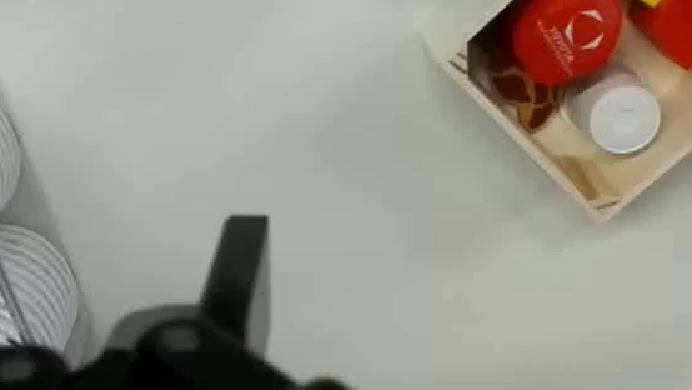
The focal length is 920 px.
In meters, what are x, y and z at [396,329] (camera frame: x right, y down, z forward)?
(0.032, 0.084, 0.580)

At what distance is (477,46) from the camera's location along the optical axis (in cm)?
49.9

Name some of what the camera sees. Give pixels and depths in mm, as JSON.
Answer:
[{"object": "small wooden box", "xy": [690, 135], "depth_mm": 481}]

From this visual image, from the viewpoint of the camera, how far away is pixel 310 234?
54.9 centimetres

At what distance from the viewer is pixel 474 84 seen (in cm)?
46.5

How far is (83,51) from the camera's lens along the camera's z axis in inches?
19.52

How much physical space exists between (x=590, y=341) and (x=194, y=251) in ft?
0.846

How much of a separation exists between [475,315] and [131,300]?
0.212 metres

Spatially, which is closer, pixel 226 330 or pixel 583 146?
pixel 226 330

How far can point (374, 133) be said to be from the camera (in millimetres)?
527

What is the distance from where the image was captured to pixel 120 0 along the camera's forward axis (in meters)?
0.487

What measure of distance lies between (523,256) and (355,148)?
128 mm

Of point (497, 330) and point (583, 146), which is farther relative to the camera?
point (497, 330)

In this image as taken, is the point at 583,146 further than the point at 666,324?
No

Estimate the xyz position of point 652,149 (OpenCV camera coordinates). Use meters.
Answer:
(0.165, -0.025, 0.495)

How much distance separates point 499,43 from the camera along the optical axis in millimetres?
495

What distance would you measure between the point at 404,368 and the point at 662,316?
0.550 feet

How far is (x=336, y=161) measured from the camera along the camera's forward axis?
0.532 metres
